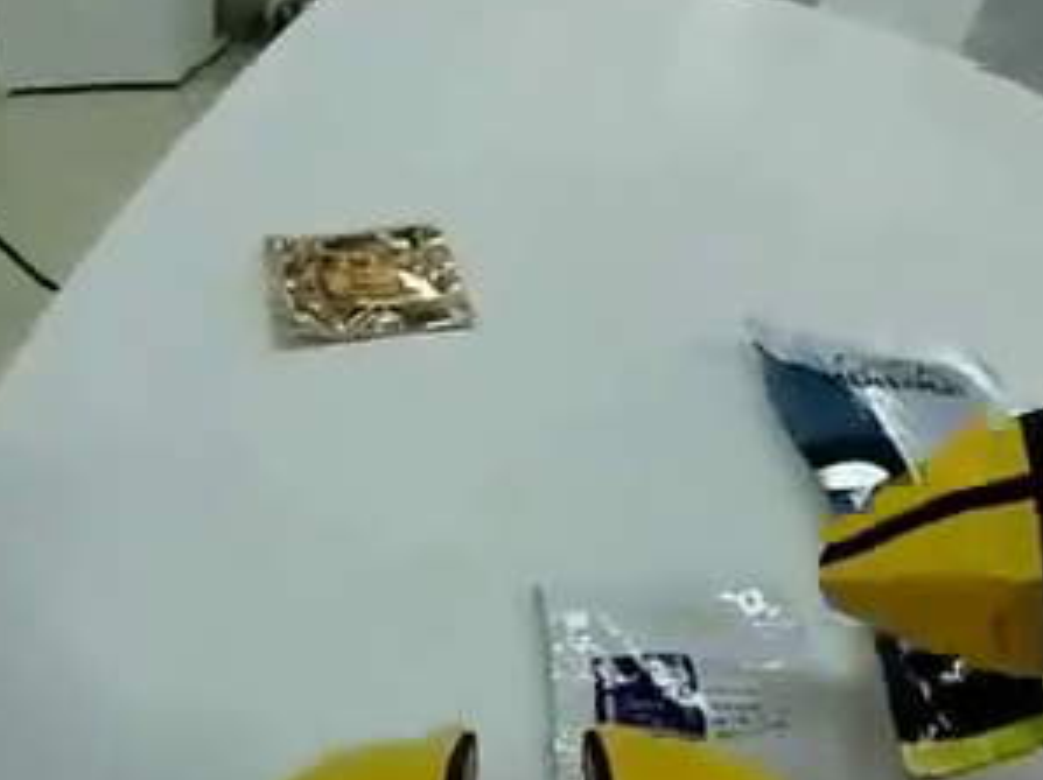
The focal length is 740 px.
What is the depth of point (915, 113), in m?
0.550
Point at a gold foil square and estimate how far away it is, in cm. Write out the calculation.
Pixel: (362, 285)
Opposite edges: (274, 293), (459, 275)
Size in pixels = √((459 − 274)² + (293 − 275)²) = 186 px
Real size ≈ 6.3 cm
Distance from the camera = focal length × real size ÷ size in pixels = 740 × 6.3 ÷ 186 = 25.1 cm
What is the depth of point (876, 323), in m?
0.271
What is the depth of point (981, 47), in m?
2.637
